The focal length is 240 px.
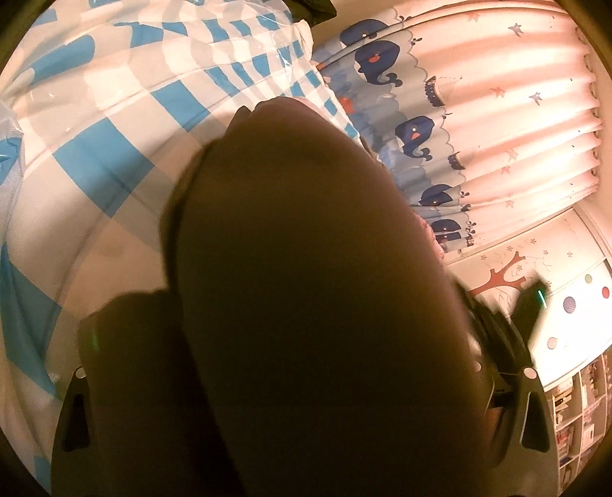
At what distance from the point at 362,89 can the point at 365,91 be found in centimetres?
1.7

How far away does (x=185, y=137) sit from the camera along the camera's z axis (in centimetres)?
17.0

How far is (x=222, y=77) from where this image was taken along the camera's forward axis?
25.1 cm

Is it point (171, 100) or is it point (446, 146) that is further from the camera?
point (446, 146)

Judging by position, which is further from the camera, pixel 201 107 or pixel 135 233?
pixel 201 107

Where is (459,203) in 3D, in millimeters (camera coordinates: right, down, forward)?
(960, -277, 1205)

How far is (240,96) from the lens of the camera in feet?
0.92

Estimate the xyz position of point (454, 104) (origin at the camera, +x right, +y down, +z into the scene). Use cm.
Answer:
(70.7, -67.5, 78.3)

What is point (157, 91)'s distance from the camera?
0.15 metres

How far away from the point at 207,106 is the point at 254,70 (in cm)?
23.1

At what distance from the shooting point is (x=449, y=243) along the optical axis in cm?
147.1

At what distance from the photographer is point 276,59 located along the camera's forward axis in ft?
1.33

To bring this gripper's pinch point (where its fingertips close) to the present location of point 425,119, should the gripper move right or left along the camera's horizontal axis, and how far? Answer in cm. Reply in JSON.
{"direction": "right", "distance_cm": 55.6}

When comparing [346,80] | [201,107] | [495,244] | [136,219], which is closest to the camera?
[136,219]

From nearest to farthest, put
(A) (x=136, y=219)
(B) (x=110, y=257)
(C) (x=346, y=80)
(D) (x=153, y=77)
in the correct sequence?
(B) (x=110, y=257)
(A) (x=136, y=219)
(D) (x=153, y=77)
(C) (x=346, y=80)

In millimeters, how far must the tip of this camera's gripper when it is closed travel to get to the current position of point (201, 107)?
225

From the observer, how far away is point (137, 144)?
124 mm

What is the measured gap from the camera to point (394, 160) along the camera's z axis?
3.416 feet

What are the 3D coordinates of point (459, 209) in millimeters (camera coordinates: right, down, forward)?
(983, -246, 1247)

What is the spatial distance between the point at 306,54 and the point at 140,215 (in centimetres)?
73.7

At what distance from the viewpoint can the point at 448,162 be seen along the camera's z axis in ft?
3.28

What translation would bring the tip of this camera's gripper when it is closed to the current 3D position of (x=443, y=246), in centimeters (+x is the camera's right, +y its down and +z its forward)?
(100.8, -5.0, 136.9)

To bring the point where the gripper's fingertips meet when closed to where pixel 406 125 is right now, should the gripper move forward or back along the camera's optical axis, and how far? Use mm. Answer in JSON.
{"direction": "forward", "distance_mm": 758}

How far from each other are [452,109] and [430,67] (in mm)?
231

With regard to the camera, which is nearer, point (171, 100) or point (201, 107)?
point (171, 100)

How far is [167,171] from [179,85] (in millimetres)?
118

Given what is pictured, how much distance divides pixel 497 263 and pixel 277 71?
6.268 feet
